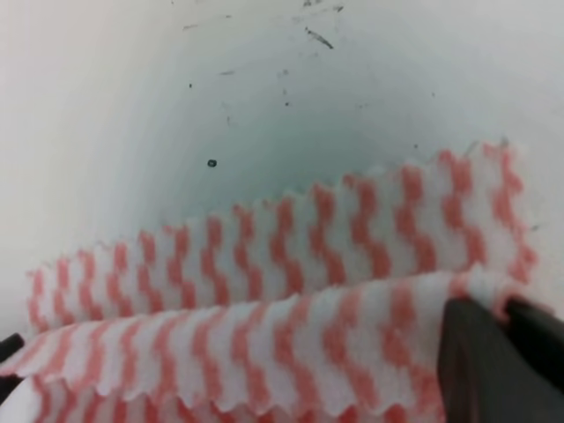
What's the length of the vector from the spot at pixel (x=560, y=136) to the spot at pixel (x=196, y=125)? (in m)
0.122 m
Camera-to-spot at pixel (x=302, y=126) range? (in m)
0.187 m
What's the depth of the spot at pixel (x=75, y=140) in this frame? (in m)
0.227 m
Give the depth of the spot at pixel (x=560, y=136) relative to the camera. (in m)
0.155 m
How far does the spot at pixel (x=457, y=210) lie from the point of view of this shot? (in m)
0.148 m
